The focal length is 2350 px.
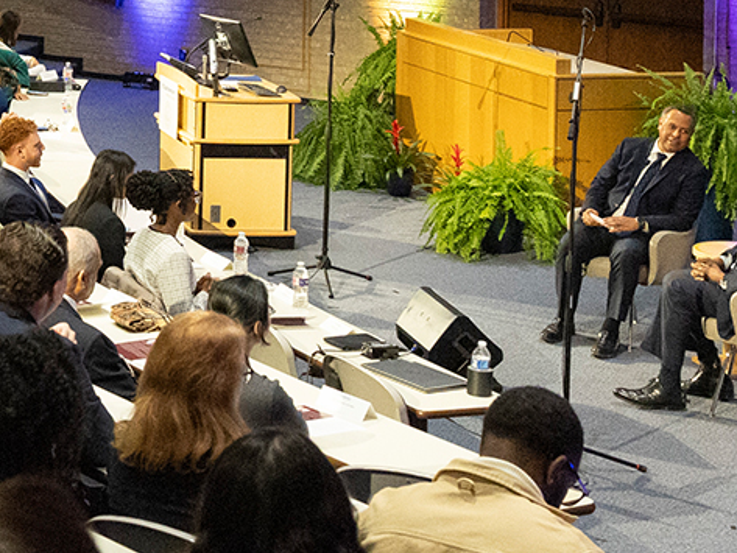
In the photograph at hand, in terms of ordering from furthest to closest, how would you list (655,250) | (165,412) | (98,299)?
(655,250)
(98,299)
(165,412)

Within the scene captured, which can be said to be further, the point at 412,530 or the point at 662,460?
the point at 662,460

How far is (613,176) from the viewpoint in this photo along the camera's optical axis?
13273mm

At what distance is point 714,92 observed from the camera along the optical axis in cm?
1487

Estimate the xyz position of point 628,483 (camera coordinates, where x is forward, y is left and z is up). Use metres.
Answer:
(9.35, -1.03, -0.82)

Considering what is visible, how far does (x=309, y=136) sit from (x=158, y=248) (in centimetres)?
1055

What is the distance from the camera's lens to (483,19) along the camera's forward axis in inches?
970

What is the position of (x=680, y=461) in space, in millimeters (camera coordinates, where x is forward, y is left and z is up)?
(9783, -1296, -771)

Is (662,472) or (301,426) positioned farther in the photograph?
(662,472)

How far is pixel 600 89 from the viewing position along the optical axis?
50.9 ft

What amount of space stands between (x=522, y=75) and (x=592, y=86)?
1.06 m

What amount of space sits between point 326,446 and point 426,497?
261 centimetres

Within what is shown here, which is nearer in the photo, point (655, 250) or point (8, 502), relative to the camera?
point (8, 502)

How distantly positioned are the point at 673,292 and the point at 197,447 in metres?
6.17

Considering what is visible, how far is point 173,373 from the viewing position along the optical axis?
541 centimetres

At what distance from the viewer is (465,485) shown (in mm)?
4302

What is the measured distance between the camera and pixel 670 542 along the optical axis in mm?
8411

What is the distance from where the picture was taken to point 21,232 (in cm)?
639

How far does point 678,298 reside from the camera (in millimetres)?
11170

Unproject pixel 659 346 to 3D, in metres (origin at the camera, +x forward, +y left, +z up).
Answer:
(11.56, -1.43, -0.34)

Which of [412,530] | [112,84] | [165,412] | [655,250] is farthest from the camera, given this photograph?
[112,84]

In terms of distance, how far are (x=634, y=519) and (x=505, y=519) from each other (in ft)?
15.4

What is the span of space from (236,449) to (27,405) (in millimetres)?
935
